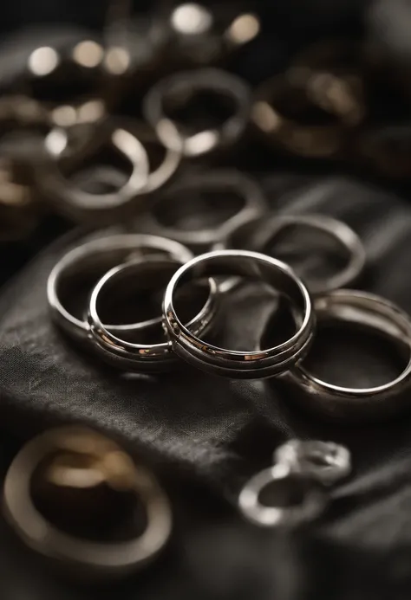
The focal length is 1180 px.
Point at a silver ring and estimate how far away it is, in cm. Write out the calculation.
Location: (236, 358)
Endpoints: (165, 297), (312, 333)
Apparent size = sqrt((312 - 165)^2 + (333 - 297)^2) = 151 px
True size ≈ 2.0 cm
Depth = focal length * true size / apparent size = 1180 * 2.0 / 151 = 15.6 cm
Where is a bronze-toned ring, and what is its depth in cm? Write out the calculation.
Location: (85, 474)
Endpoints: (16, 457), (159, 549)
Apparent size = sqrt((159 - 16)^2 + (549 - 457)^2) = 170 px
True size ≈ 2.3 cm
Depth = focal length * true size / apparent size = 1180 * 2.3 / 170 = 16.0 cm
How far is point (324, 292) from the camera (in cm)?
17.3
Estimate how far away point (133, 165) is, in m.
0.203
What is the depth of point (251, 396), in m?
0.162
